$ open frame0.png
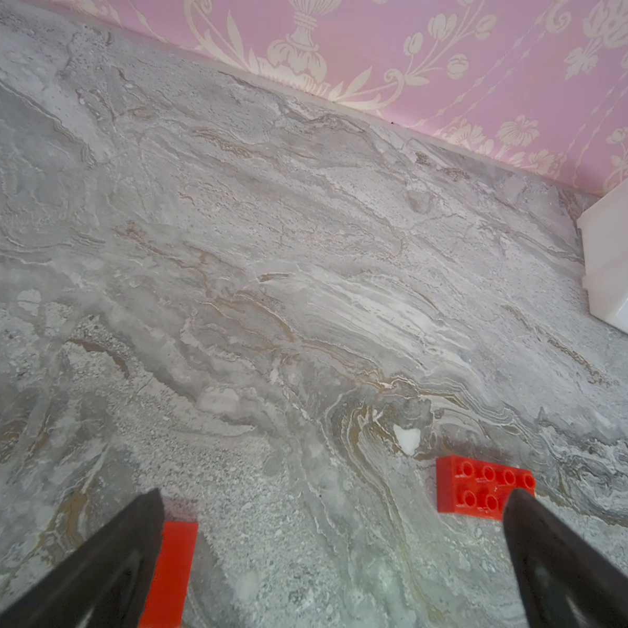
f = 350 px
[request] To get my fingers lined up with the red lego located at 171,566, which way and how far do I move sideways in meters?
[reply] Left by 0.075 m
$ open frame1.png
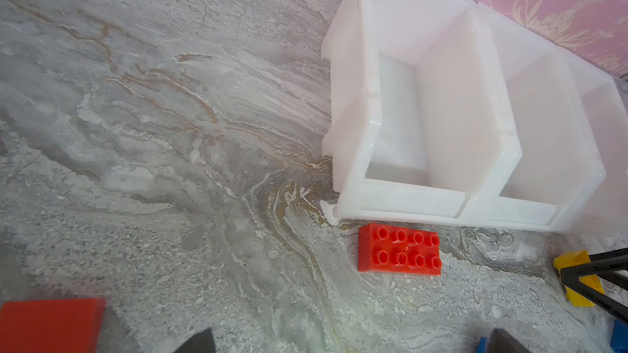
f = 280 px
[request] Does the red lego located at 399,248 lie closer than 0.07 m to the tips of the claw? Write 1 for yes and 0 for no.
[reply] 0
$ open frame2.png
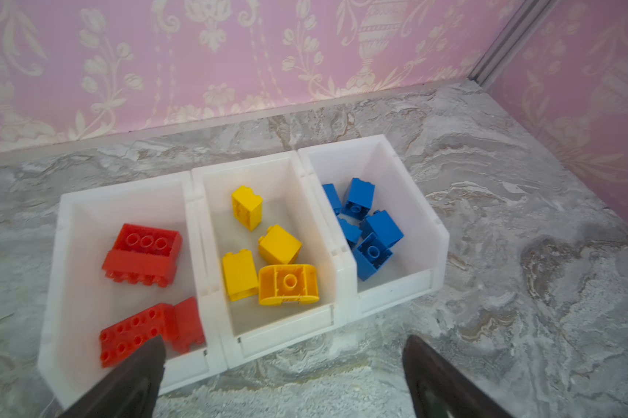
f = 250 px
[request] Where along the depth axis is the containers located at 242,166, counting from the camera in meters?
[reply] Roughly 0.273 m
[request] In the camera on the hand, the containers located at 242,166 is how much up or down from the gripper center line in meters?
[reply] Up by 0.004 m
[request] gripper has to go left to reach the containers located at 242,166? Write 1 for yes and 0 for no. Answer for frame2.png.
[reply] 1
